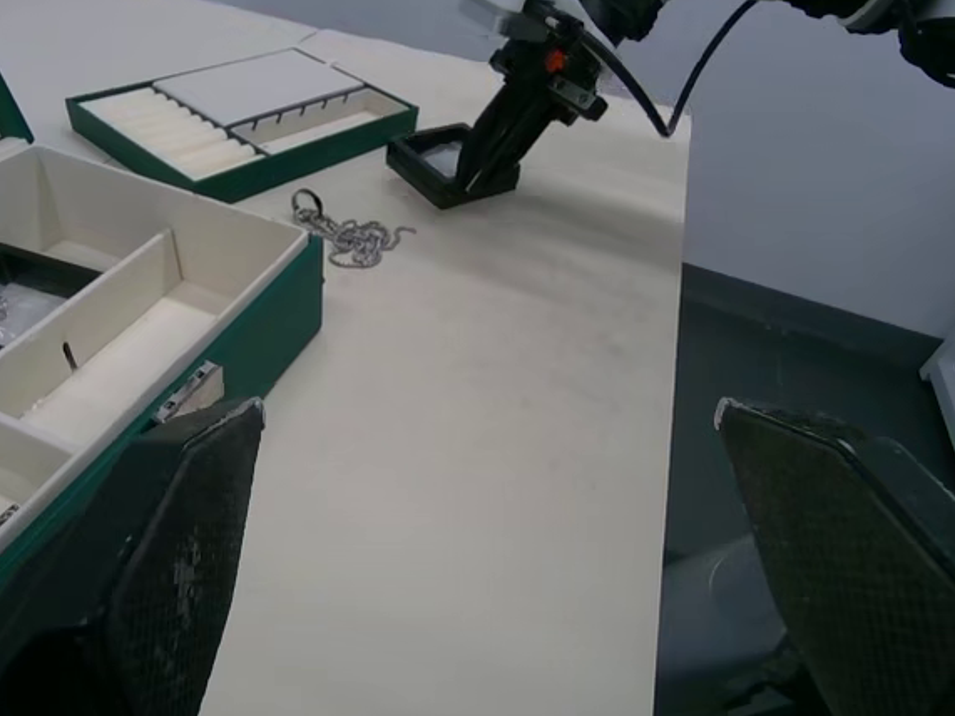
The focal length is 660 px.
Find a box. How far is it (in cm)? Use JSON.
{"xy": [228, 131], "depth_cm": 45.8}
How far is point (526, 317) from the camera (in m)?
0.370
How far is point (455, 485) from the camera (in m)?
0.279
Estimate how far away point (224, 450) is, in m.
0.083
